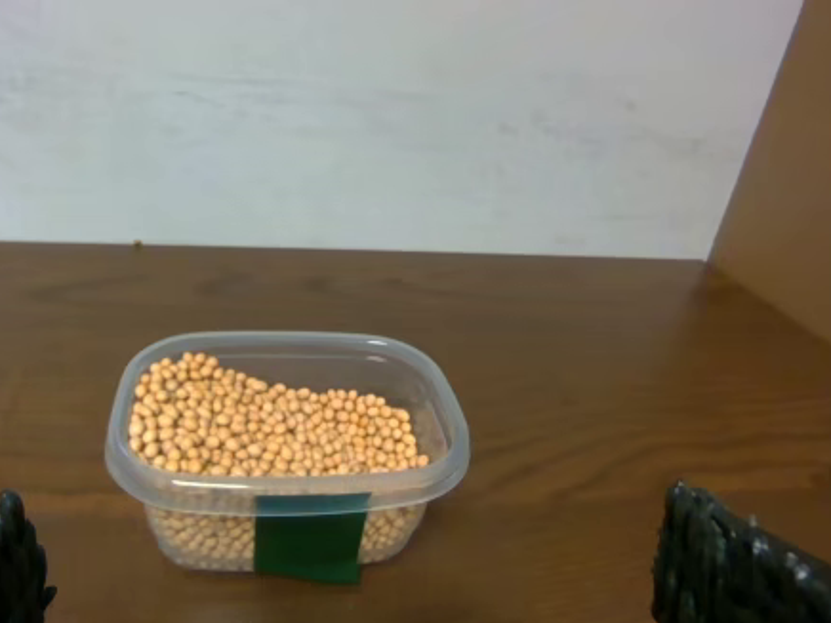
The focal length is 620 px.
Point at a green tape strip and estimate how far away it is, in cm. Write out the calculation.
Position in the image: (309, 543)
Edge pixels: (255, 531), (360, 539)
Size in the image = sqrt((360 - 255)**2 + (539 - 531)**2) = 105 px
True size ~ 4.5 cm
Distance from the camera = focal length * true size / size in the image = 620 * 4.5 / 105 = 26.6 cm
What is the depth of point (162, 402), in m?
0.280
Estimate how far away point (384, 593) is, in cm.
28.4
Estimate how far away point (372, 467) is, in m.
0.294
